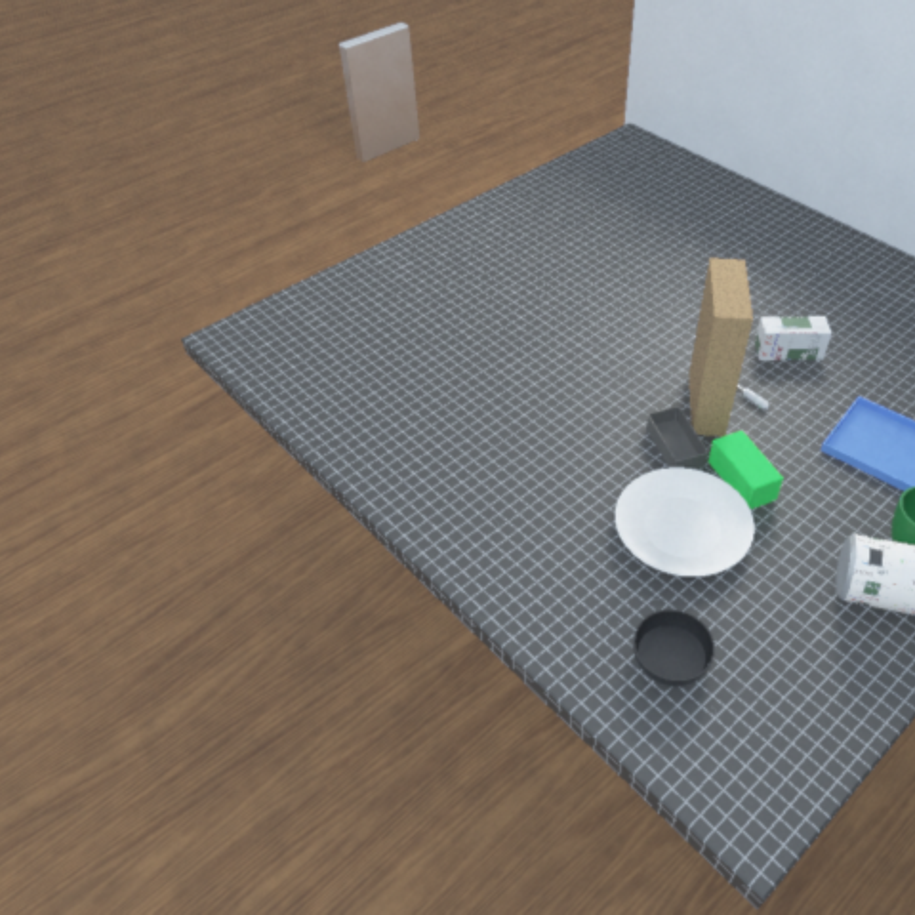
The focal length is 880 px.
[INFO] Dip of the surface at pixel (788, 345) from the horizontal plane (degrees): 90 degrees
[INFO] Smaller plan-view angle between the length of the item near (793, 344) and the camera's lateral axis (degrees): 3 degrees
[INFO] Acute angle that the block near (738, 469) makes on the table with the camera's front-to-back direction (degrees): 17 degrees
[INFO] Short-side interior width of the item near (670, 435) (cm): 3.8 cm
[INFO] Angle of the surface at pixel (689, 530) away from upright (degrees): 90 degrees
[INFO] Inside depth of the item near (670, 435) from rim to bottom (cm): 2.1 cm
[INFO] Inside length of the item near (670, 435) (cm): 7.8 cm
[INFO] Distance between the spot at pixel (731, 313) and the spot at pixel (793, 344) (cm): 23.3 cm
